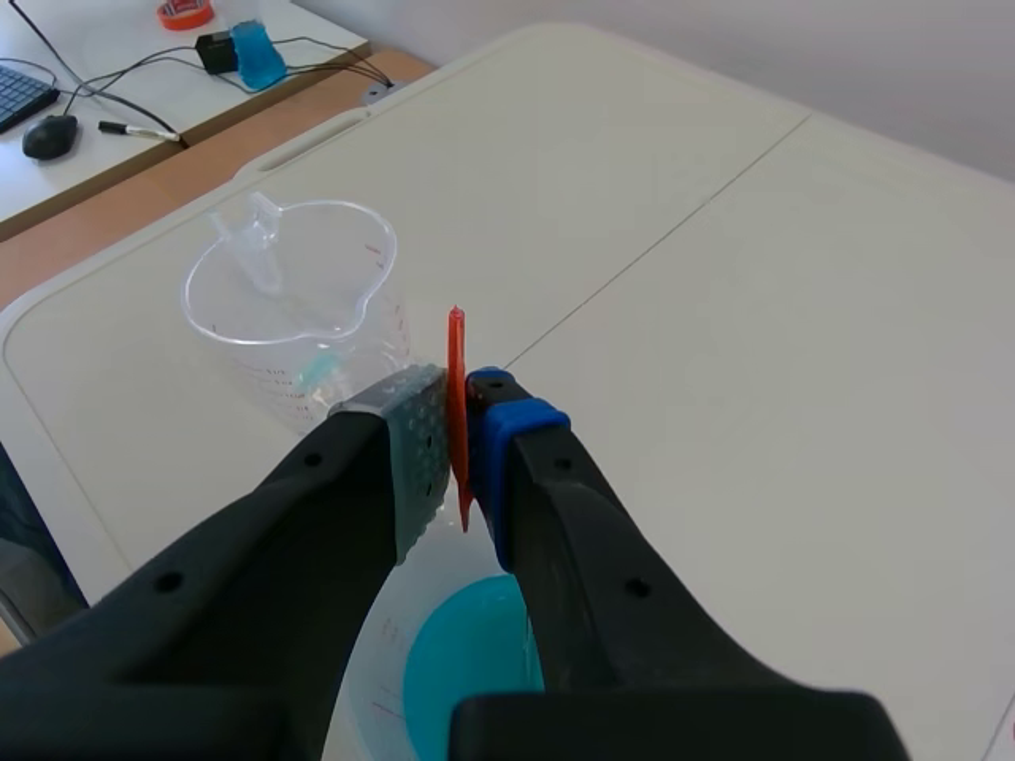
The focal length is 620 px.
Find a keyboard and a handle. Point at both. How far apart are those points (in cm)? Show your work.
Keyboard: pixel (26, 95), depth: about 94.3 cm
Handle: pixel (337, 126), depth: about 50.8 cm
Gap across the image: about 64.9 cm
Depth gap = 94.3 - 50.8 = 43.5 cm
Total distance = sqrt(gap across the image^2 + depth gap^2) = sqrt(64.9^2 + 43.5^2) = 78.1 cm
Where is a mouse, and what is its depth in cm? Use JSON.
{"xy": [51, 135], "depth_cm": 86.3}
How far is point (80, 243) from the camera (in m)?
0.77
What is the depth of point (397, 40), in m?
1.00
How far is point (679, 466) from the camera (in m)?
0.31
